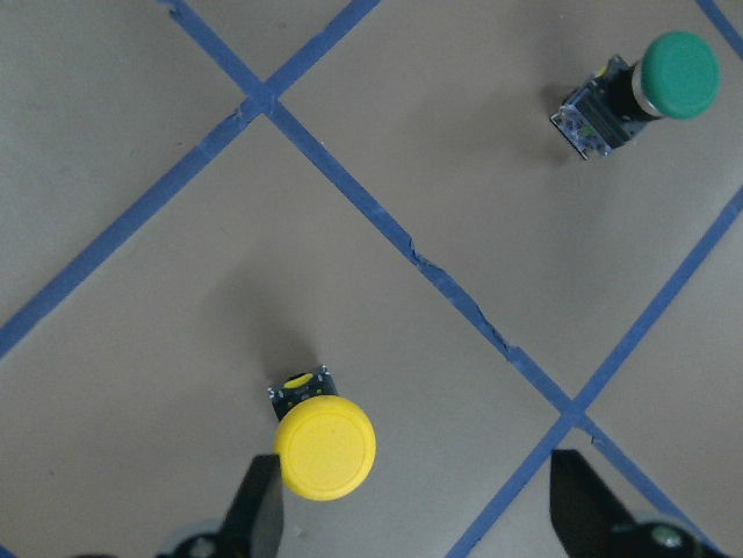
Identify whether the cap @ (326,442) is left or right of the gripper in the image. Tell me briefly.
That's left.
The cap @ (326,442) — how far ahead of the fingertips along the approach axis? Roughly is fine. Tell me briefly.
4cm ahead.
